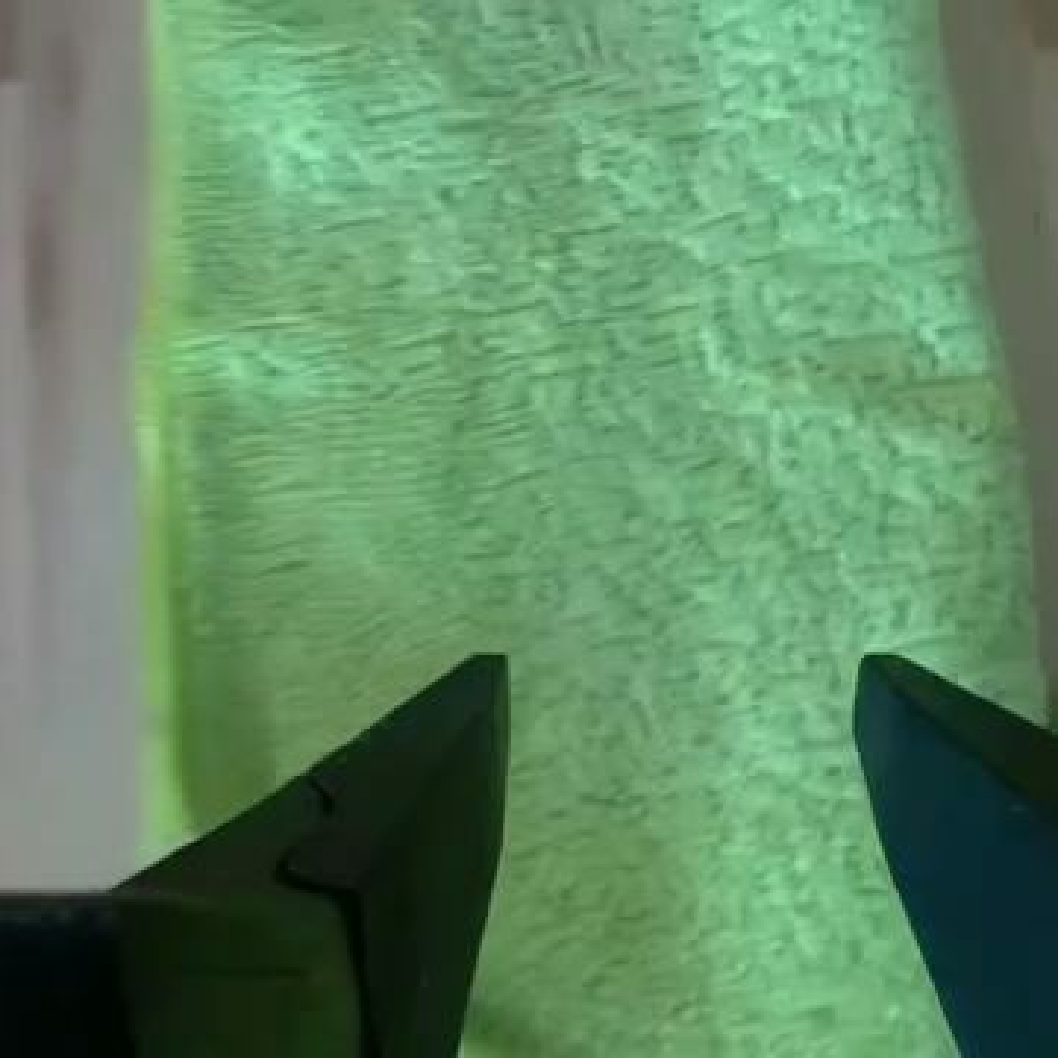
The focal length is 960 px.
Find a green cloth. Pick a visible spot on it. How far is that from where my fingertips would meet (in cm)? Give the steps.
Where the fingertips would meet: at (700, 703), depth ≈ 11.0 cm
Green cloth: at (577, 407), depth ≈ 15.5 cm
Ahead = object depth - fingertip depth = 15.5 - 11.0 = 4.5 cm
Right of the fingertips ≈ -1.6 cm
Down from the fingertips ≈ -4.0 cm
Total distance = sqrt(ahead^2 + right^2 + down^2) = sqrt(4.5^2 + (-1.6)^2 + (-4.0)^2) = 6.2 cm
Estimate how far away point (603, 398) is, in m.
0.15
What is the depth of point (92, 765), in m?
0.16
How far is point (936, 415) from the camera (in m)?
0.15
